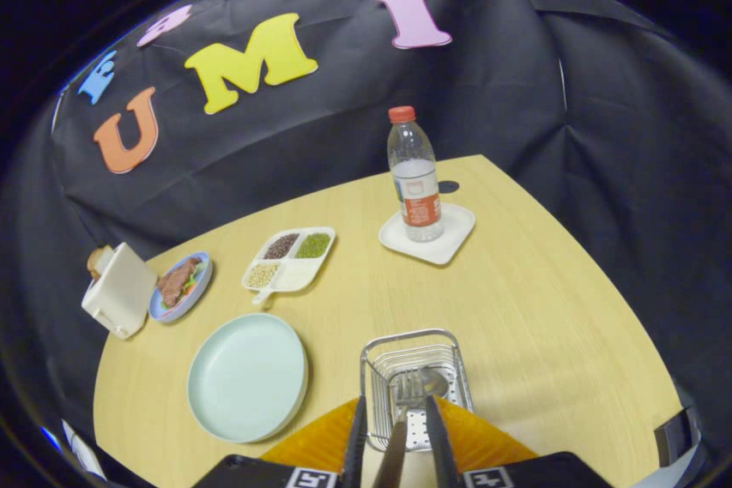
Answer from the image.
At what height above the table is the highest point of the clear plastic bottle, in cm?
Roughly 22.5 centimeters.
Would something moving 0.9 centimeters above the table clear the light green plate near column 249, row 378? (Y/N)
N.
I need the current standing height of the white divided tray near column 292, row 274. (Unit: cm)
Roughly 1.7 centimeters.
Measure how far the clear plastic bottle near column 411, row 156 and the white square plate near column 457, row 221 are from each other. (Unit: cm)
Roughly 16.6 centimeters.
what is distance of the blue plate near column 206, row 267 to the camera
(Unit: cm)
Roughly 46.7 centimeters.
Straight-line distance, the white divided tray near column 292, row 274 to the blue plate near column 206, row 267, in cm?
Roughly 23.7 centimeters.
